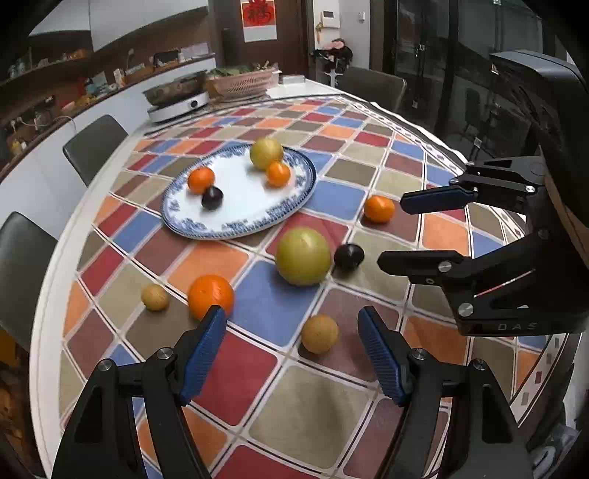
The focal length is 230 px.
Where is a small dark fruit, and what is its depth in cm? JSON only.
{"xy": [211, 202], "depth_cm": 25.5}
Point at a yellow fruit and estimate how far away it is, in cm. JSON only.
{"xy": [267, 150], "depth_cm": 28.8}
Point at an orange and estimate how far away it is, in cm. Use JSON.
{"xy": [209, 290], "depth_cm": 16.3}
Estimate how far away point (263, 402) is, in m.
0.14
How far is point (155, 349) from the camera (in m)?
0.16
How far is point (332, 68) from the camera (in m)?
1.57
